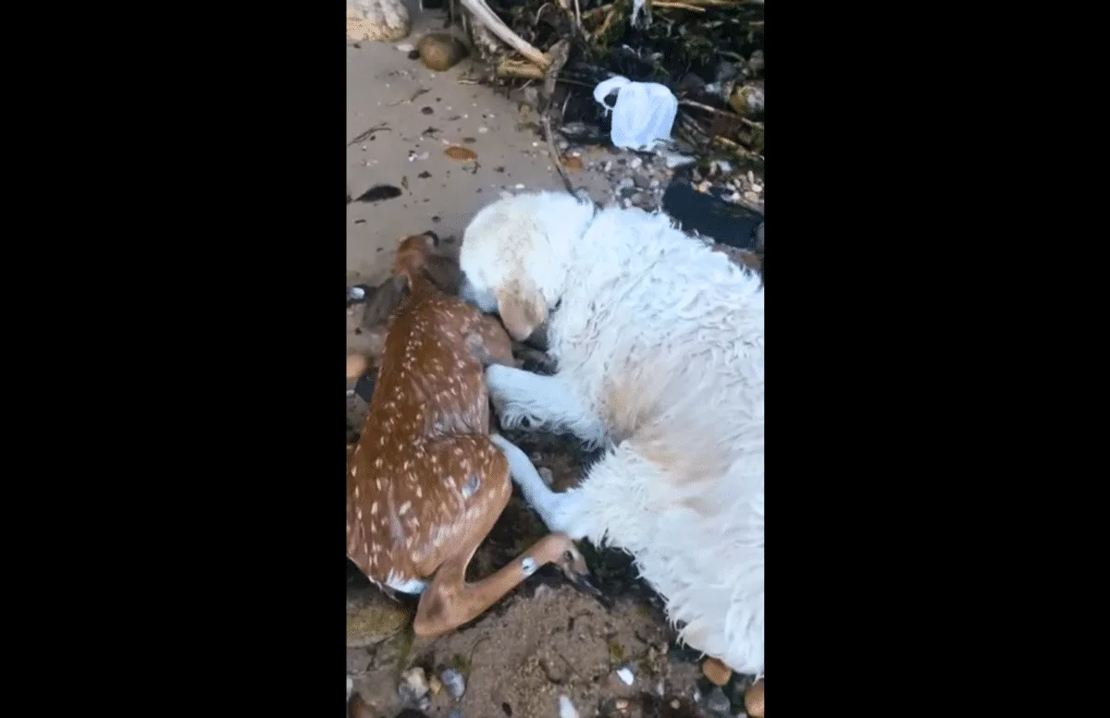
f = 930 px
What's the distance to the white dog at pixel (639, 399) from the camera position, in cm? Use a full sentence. The white dog at pixel (639, 399) is at a depth of 163.3cm.
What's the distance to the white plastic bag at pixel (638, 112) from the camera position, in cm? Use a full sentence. The white plastic bag at pixel (638, 112) is at a depth of 172.8cm.
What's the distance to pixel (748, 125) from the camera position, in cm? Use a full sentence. Pixel (748, 125) is at a depth of 170.9cm.
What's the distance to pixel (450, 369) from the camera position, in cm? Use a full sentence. Pixel (450, 369) is at a depth of 152.3cm.
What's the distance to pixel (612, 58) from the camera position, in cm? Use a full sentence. Pixel (612, 58) is at a depth of 175.3cm.
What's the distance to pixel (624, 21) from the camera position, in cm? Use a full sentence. Pixel (624, 21) is at a depth of 175.8cm.
